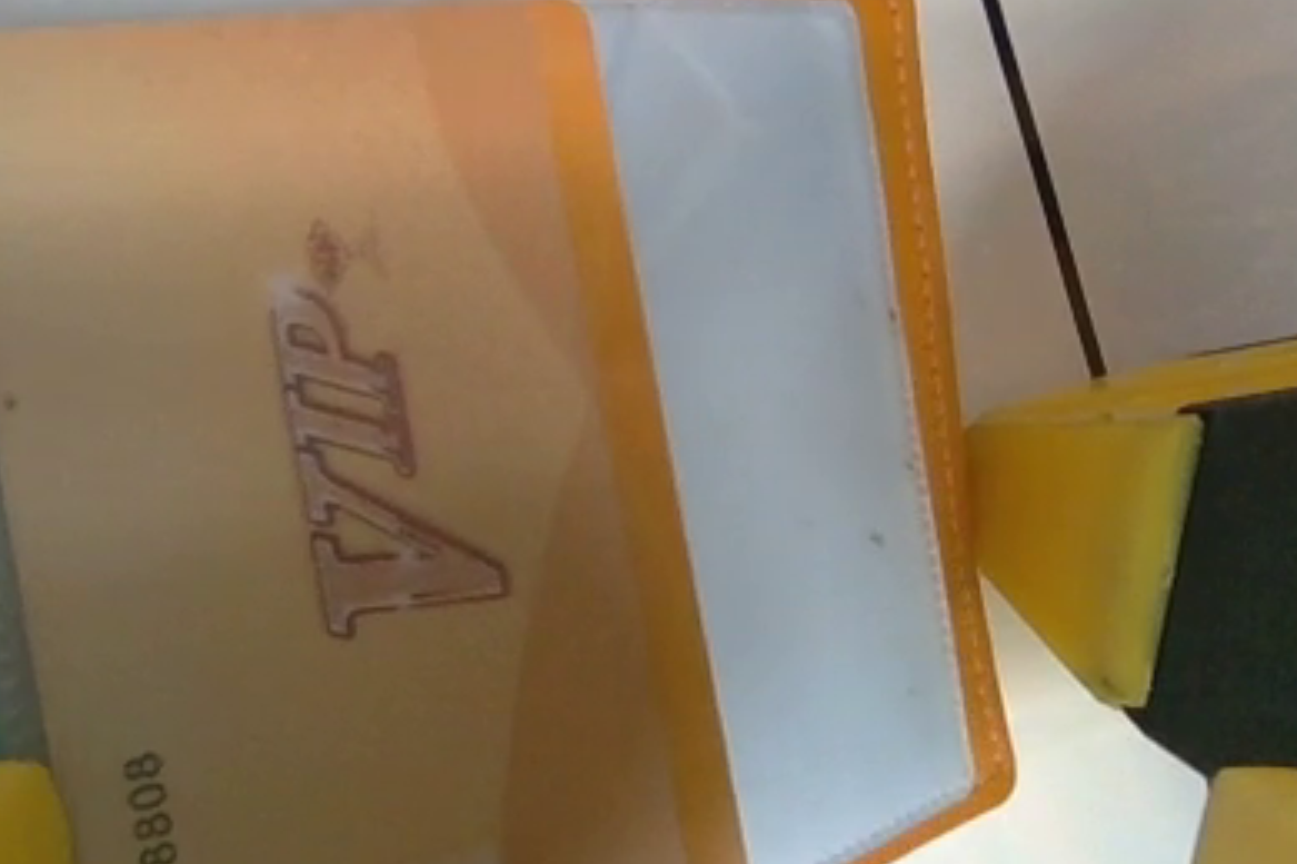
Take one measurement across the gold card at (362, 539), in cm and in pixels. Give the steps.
Actual size: about 5.4 cm
Edge pixels: (23, 600), (669, 484)
Apparent size = sqrt((669 - 23)^2 + (600 - 484)^2) = 656 px
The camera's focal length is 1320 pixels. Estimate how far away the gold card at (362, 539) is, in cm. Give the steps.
Depth = focal length * actual size / apparent size = 1320 * 5.4 / 656 = 10.9 cm
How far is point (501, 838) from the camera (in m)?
0.107
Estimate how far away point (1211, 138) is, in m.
0.222
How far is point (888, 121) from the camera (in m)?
0.156
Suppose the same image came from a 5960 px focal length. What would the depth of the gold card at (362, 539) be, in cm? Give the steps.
Depth = focal length * actual size / apparent size = 5960 * 5.4 / 656 = 49.1 cm
